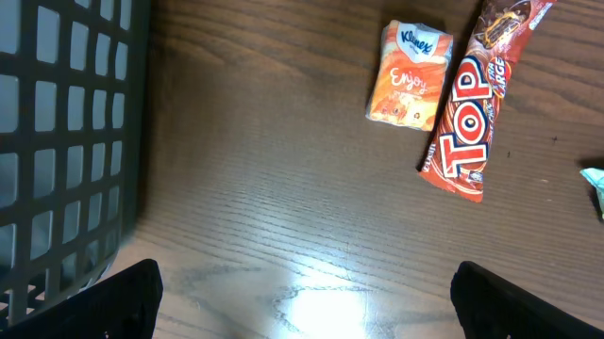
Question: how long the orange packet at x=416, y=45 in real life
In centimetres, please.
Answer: roughly 7.7 centimetres

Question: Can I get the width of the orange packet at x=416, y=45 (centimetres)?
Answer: roughly 5.0 centimetres

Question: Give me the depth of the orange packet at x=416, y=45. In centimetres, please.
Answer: roughly 22.6 centimetres

